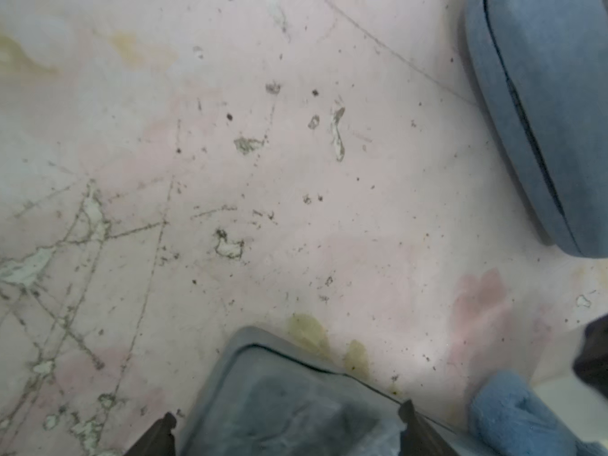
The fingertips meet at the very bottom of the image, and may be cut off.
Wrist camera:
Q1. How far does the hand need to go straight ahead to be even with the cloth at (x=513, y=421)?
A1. Estimated 4.1 cm.

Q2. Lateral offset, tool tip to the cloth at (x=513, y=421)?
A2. 11.4 cm right, more or less.

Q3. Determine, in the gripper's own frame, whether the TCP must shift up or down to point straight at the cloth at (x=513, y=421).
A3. Move the gripper down.

